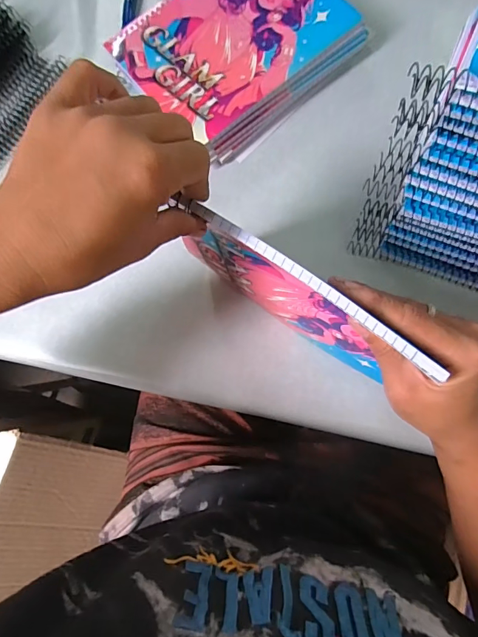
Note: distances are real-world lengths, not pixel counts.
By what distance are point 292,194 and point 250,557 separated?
312 millimetres

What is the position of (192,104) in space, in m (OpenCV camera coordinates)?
(-0.042, -0.194, 0.377)

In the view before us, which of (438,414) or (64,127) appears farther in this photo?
(438,414)

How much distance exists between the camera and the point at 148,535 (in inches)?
11.13

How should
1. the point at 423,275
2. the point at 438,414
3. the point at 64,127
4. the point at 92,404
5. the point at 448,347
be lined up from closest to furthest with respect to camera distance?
the point at 64,127 < the point at 448,347 < the point at 438,414 < the point at 423,275 < the point at 92,404

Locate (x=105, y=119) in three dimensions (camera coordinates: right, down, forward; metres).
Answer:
(-0.058, -0.086, 0.179)

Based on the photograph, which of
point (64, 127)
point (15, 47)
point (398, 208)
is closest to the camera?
point (64, 127)

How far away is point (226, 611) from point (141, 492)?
0.868 ft

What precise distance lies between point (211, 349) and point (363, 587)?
212 mm

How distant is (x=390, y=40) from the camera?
42.0 cm

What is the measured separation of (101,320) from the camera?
1.258 feet

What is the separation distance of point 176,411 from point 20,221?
37.7cm

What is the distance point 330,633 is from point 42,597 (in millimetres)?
154

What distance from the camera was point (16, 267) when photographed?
17.5 centimetres

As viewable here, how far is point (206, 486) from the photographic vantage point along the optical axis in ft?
1.433

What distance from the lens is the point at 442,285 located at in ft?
1.217

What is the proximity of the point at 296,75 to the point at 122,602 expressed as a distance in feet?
1.397

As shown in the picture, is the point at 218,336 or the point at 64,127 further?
the point at 218,336

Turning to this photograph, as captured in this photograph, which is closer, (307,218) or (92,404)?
(307,218)

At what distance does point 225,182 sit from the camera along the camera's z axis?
1.322ft

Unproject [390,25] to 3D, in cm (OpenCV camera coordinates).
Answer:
(15.3, -29.8, 42.6)

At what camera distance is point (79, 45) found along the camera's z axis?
0.448 metres

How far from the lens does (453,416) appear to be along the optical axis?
248mm
